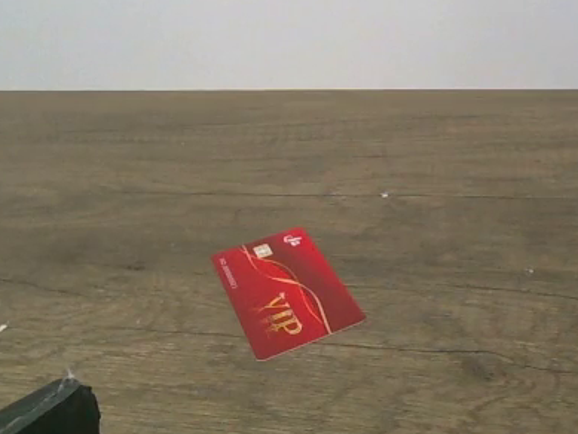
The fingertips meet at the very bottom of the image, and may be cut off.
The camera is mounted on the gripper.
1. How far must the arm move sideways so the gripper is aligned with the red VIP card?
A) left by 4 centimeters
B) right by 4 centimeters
A)
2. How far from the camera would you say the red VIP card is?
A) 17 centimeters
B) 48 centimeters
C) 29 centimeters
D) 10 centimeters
C)
